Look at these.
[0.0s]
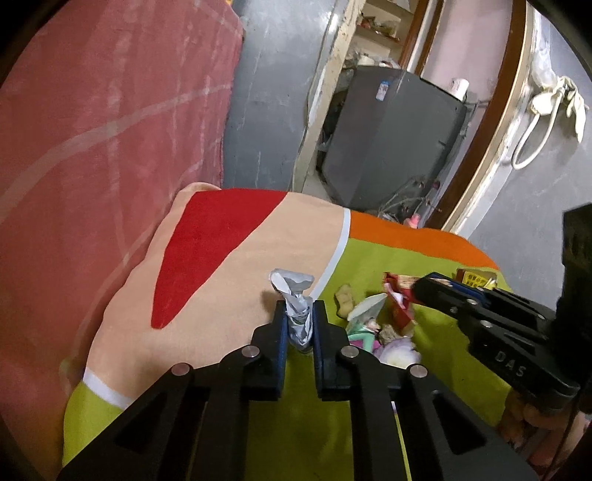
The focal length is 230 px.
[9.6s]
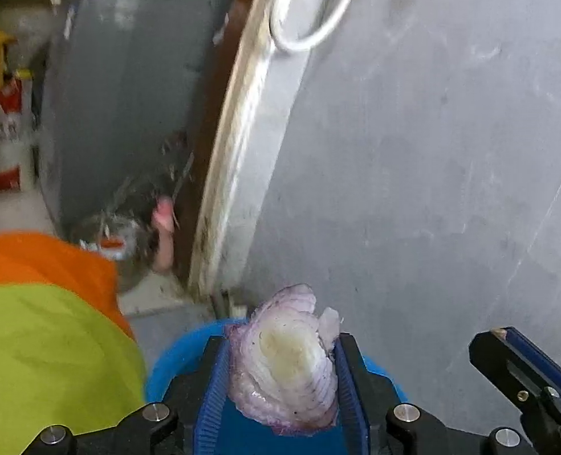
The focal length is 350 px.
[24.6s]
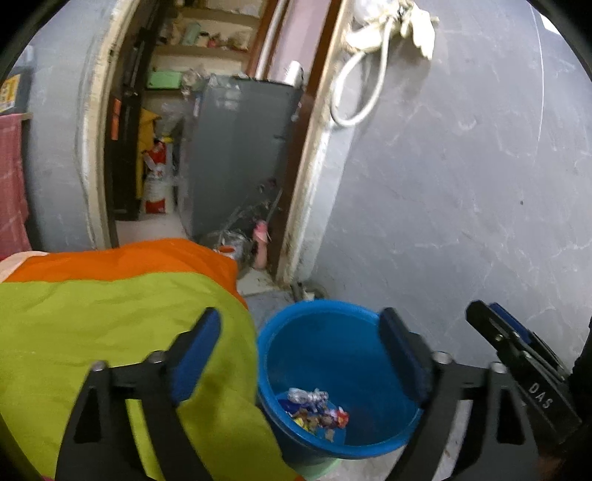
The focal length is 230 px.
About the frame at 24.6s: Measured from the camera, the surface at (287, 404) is 42 centimetres away.
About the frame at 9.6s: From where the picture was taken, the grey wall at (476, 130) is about 49 centimetres away.
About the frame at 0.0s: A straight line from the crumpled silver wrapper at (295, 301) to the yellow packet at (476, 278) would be 22 centimetres long.
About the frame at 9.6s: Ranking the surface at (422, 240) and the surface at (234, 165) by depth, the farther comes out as the surface at (234, 165).
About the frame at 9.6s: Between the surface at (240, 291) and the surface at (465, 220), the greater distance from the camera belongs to the surface at (240, 291).
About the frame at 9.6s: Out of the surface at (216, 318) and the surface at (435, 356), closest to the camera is the surface at (435, 356).
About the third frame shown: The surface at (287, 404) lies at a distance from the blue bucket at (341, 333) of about 21 centimetres.
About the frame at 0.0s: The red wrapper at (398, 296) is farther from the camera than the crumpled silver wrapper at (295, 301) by 4 centimetres.
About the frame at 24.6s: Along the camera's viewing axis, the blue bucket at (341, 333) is 40 centimetres out.
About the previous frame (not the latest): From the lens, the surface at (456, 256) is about 54 centimetres away.
